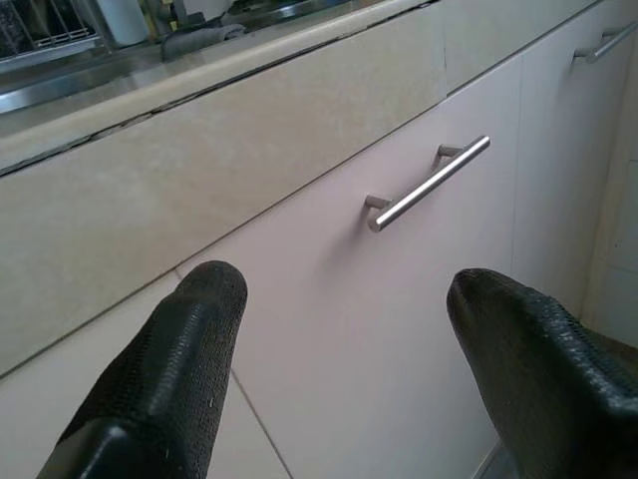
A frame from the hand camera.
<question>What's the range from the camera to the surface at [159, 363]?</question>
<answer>6.1 cm</answer>
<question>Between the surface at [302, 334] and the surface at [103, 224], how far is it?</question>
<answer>16.3 cm</answer>
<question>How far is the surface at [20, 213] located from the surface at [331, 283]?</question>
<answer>19.7 cm</answer>
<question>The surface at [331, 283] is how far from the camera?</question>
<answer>30.3 cm</answer>
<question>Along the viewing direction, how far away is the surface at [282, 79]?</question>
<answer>21.7 cm</answer>
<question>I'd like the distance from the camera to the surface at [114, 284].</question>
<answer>18.8 cm</answer>
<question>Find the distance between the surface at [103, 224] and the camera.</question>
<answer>17.7 cm</answer>
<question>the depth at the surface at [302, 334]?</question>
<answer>29.6 cm</answer>
